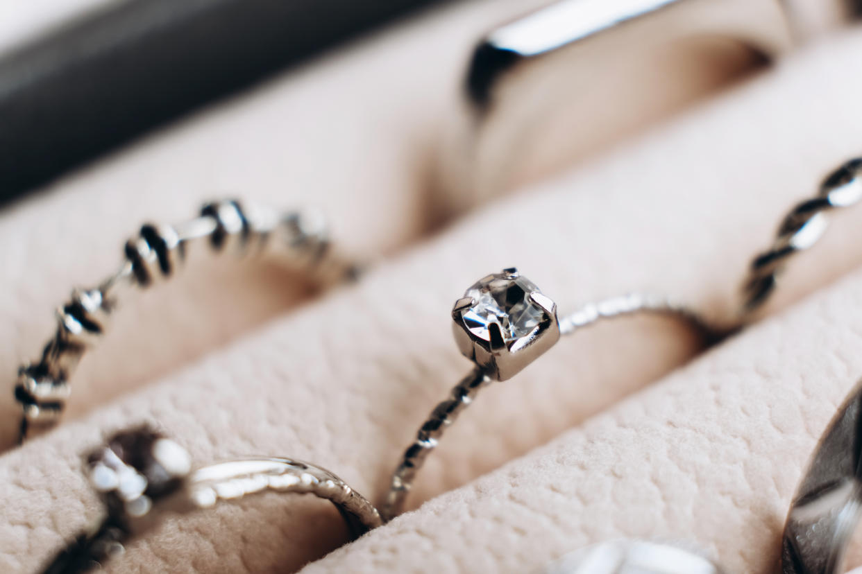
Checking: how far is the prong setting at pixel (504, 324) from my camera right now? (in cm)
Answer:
4.7 cm.
